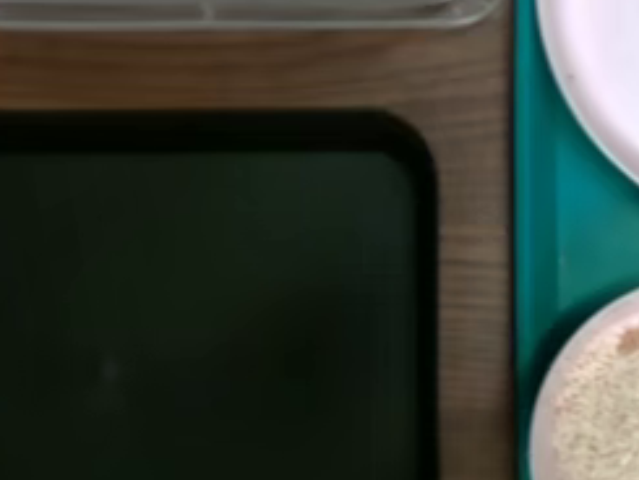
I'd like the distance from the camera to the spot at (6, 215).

roughly 0.362 metres

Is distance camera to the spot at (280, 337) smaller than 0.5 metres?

yes

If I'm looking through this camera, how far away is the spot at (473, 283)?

roughly 0.329 metres

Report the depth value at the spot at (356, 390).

roughly 0.334 metres

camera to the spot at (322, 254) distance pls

roughly 0.338 metres

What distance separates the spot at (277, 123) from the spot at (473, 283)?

roughly 0.096 metres

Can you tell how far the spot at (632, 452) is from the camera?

roughly 0.297 metres

